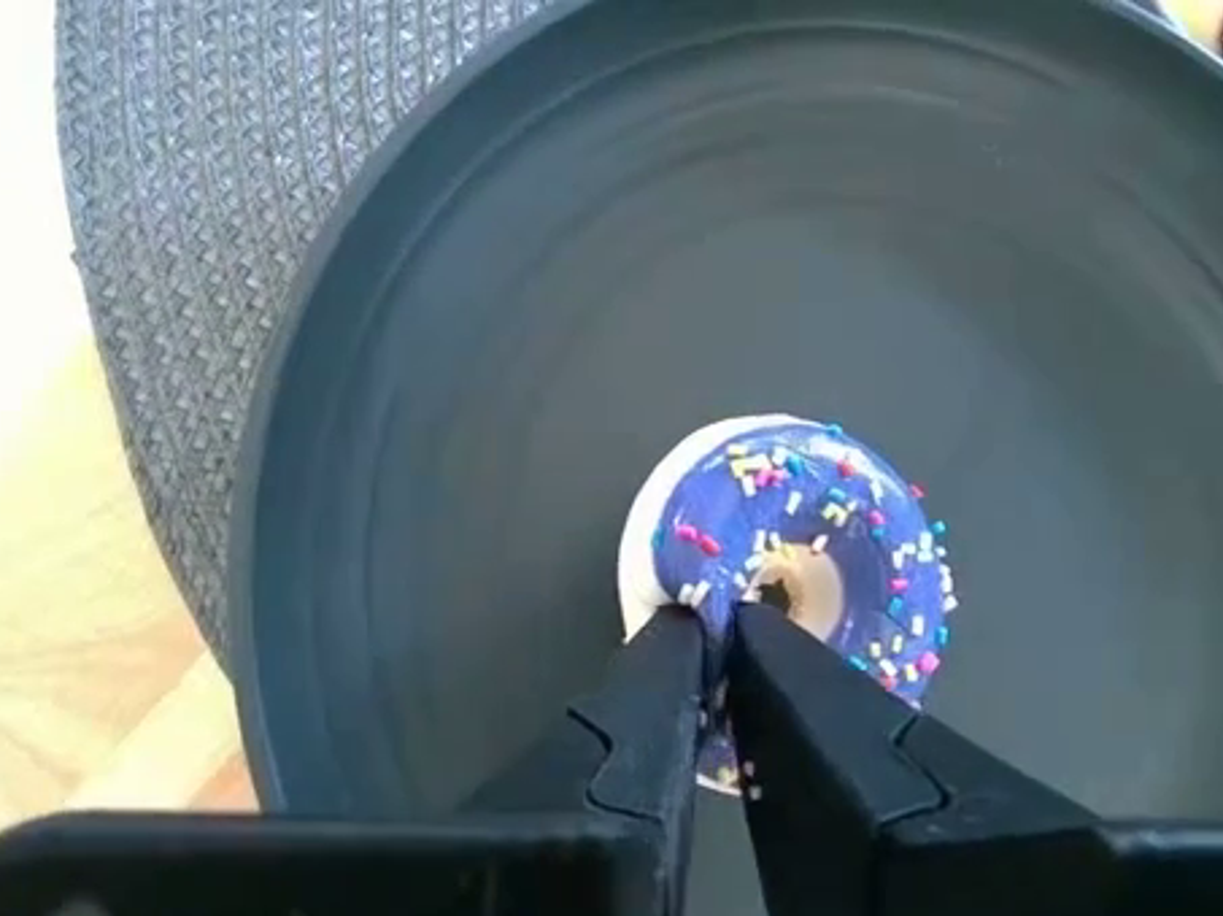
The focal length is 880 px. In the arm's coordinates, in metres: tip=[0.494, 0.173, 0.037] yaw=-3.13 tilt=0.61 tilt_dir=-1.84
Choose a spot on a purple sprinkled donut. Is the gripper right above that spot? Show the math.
Purple sprinkled donut: at (803, 552)
Where the gripper would land: (662, 659)
Error right in the picture ≈ 0.010 m
Error up in the picture ≈ 0.012 m
Picture right, in the arm's axes = (cos(yaw), sin(yaw)) = (cos(-3.13), sin(-3.13)) = (-1.000, -0.012)
Picture up, in the arm's axes = (-sin(yaw), cos(yaw)) = (0.012, -1.000)
Move = error right × picture right + error up × picture up = 0.010 × (-1.000, -0.012) + 0.012 × (0.012, -1.000) = (-0.010, -0.012) m
Goal = tip + move = (0.494, 0.173) + (-0.010, -0.012) = (0.484, 0.161) m
Length of the move = √((-0.010)² + (-0.012)²) = 0.016 m
Lined up (within 0.02 m)? 0.016 < 0.02, so yes
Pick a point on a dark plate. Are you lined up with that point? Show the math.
Dark plate: at (1113, 379)
Where the gripper would land: (662, 659)
Error right in the picture ≈ 0.083 m
Error up in the picture ≈ 0.051 m
Picture right, in the arm's axes = (cos(yaw), sin(yaw)) = (cos(-3.13), sin(-3.13)) = (-1.000, -0.012)
Picture up, in the arm's axes = (-sin(yaw), cos(yaw)) = (0.012, -1.000)
Move = error right × picture right + error up × picture up = 0.083 × (-1.000, -0.012) + 0.051 × (0.012, -1.000) = (-0.082, -0.052) m
Goal = tip + move = (0.494, 0.173) + (-0.082, -0.052) = (0.412, 0.121) m
Length of the move = √((-0.082)² + (-0.052)²) = 0.097 m
Lined up (within 0.02 m)? 0.097 ≥ 0.02, so no
